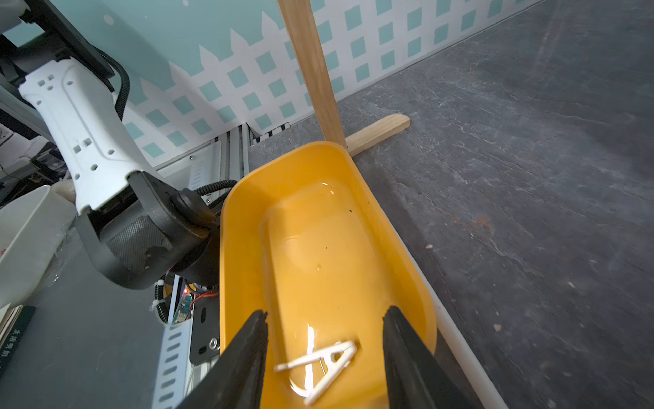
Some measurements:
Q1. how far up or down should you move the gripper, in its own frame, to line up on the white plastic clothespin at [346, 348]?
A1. 11.7 cm down

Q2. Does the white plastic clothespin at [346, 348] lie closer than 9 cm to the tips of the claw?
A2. No

